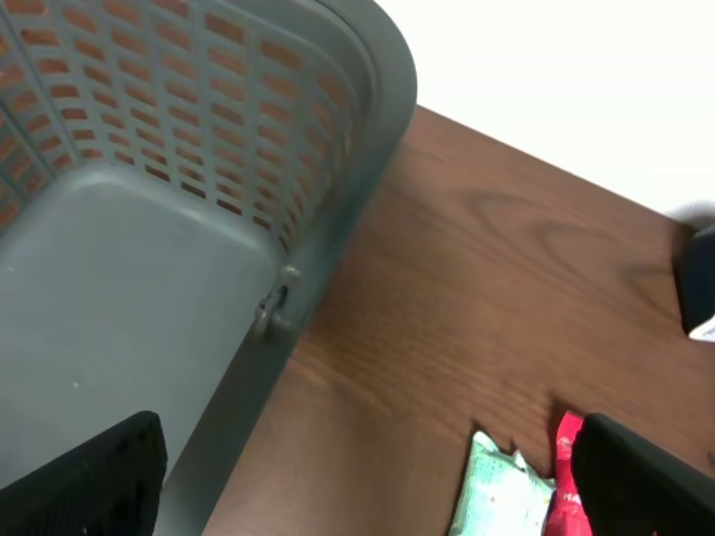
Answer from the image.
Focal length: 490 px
How big a vertical shift, in the gripper frame, aims the gripper at the grey basket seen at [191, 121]? [centimetres] Leave out the unit. Count down as positive. Answer: -1.3
The grey basket, left or right of the fingertips, and how much? [centimetres] Leave out the unit. Positive means right. Answer: -12.9
Along the tool's pointing axis, how far past the tip is the grey basket? [centimetres] Leave out the unit. Answer: 30.1
